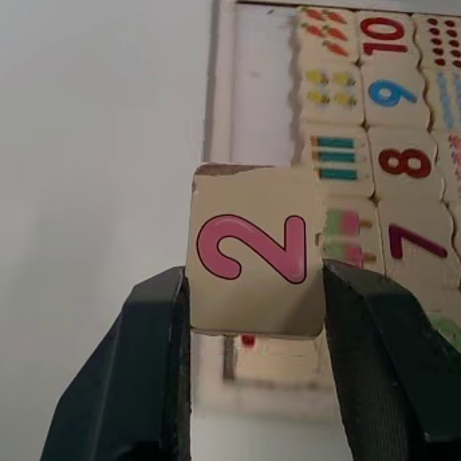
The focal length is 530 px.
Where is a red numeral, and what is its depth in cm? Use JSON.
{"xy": [409, 156], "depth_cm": 21.3}
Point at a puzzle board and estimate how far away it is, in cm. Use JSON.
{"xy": [373, 93], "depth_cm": 22.9}
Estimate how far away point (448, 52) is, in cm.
24.2
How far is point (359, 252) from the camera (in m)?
0.192
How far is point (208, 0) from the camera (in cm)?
26.1
